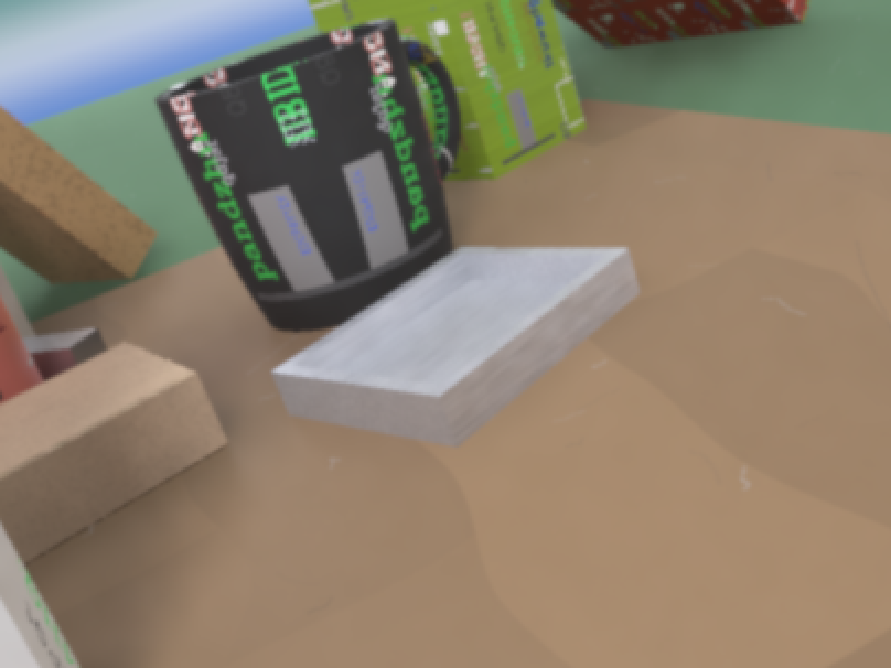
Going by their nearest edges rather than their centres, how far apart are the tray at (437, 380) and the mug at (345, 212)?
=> 15 millimetres.
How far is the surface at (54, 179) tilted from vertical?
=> 0 degrees.
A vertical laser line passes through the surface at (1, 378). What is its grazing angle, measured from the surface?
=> 0 degrees.
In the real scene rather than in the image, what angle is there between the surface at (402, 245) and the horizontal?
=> 82 degrees.
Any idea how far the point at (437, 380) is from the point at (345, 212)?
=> 77 millimetres.
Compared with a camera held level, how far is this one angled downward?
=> 22 degrees.
